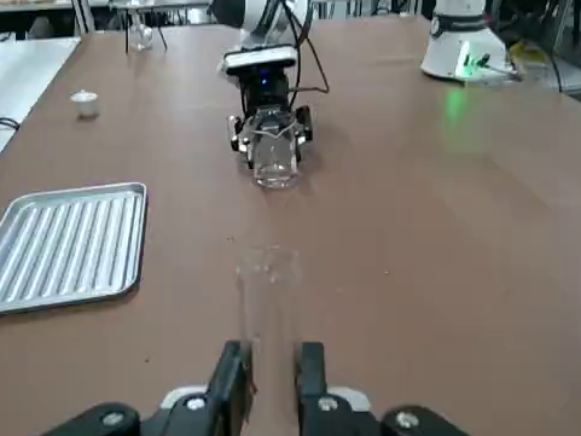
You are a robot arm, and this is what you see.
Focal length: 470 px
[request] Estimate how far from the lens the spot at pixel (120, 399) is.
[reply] 43.9 centimeters
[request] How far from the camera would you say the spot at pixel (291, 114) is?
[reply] 76.2 centimeters
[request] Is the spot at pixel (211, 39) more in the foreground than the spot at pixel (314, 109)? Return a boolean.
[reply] false
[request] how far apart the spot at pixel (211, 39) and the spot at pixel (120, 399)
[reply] 128.2 centimeters
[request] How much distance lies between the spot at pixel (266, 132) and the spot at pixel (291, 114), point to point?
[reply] 5.9 centimeters
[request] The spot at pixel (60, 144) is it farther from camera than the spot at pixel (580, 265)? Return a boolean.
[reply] true
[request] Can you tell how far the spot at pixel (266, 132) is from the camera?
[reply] 73.6 centimeters
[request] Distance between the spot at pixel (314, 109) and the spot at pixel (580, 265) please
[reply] 60.2 centimeters
